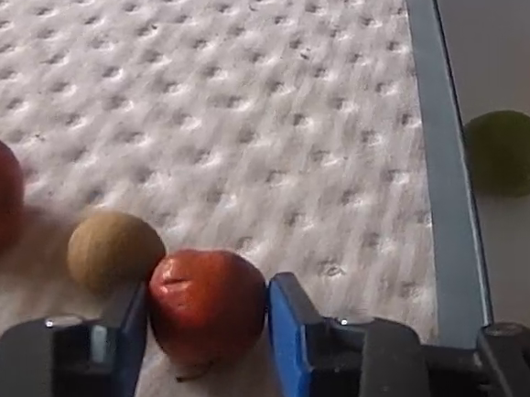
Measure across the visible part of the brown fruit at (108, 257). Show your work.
Actual size ≈ 2.4 cm
Edge pixels: (86, 289), (137, 217)
Apparent size = √((137 - 86)² + (289 - 217)²) = 88 px
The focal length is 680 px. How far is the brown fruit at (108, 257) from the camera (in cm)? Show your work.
Depth = focal length × actual size / apparent size = 680 × 2.4 / 88 = 18.5 cm
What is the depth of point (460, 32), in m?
0.280
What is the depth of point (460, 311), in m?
0.153
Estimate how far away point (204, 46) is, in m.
0.280
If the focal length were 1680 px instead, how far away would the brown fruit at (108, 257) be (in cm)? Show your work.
Depth = focal length × actual size / apparent size = 1680 × 2.4 / 88 = 45.8 cm
